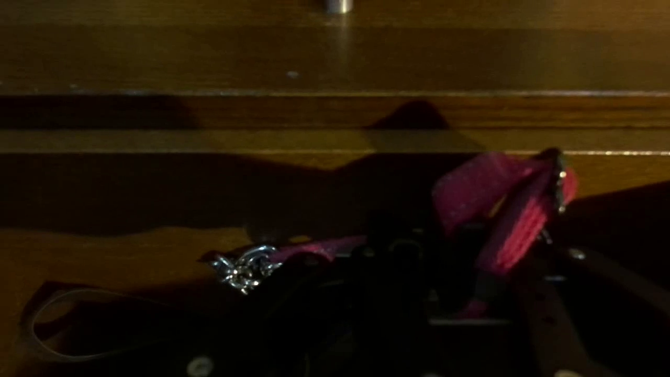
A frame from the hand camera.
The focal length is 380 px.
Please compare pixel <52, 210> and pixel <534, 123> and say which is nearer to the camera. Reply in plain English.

Pixel <534, 123> is closer.

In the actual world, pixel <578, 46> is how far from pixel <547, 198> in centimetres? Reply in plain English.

It's about 7.4 cm.

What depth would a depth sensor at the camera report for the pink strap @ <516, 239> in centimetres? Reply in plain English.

Somewhere near 11.5 cm.

